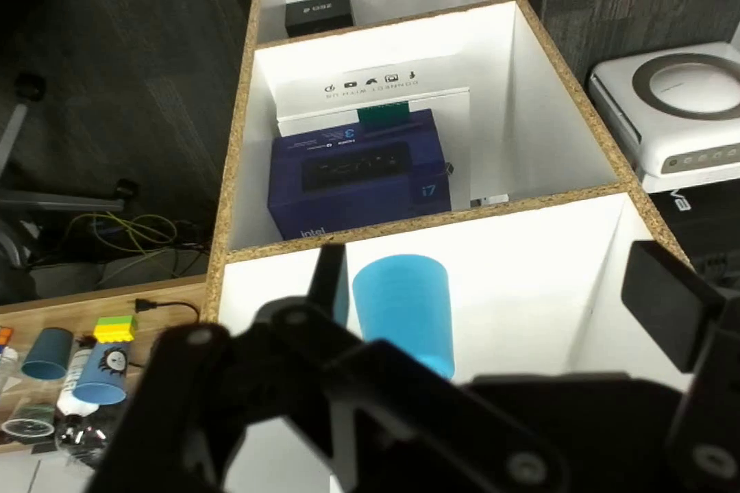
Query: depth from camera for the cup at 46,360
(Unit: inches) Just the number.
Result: 40.9
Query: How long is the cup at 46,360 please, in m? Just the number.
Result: 0.108
